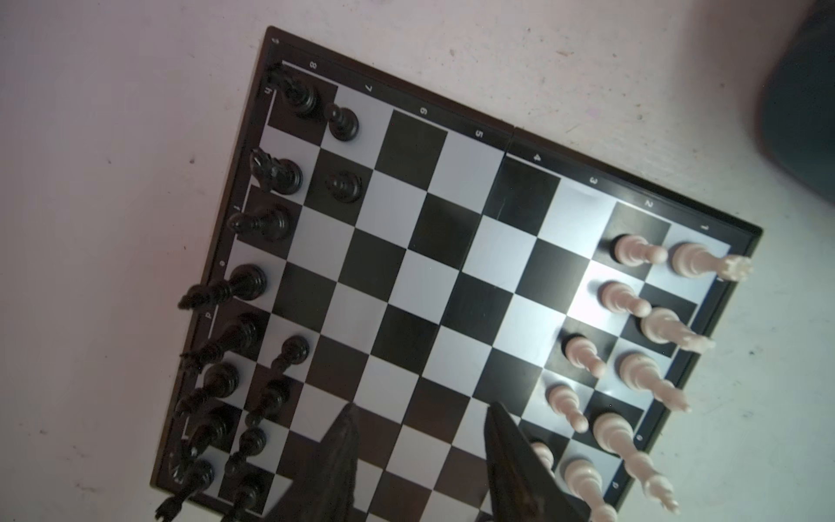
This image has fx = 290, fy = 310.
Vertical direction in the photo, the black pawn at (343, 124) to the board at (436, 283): down.
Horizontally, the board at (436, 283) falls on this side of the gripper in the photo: right
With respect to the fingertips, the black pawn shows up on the left side of the frame.
